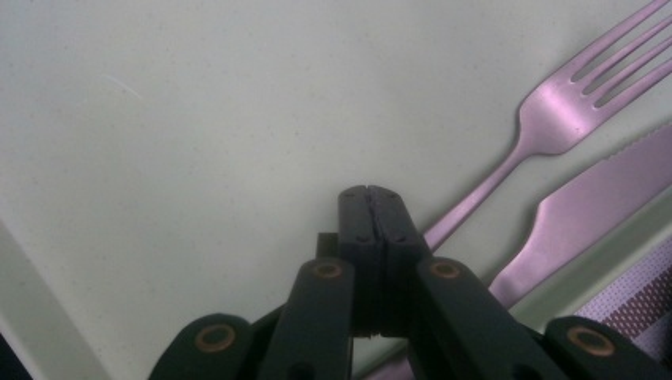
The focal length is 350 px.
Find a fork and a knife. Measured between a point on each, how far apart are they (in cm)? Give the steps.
Fork: at (572, 102), depth ≈ 11.7 cm
Knife: at (582, 211), depth ≈ 11.1 cm
Gap across the image ≈ 3.7 cm
Depth gap = 11.7 - 11.1 = 0.6 cm
Straight-line distance = √(gap across the image² + depth gap²) = √(3.7² + 0.6²) = 3.7 cm
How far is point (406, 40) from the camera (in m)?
0.116
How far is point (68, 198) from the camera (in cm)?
11.0
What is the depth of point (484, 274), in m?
0.113
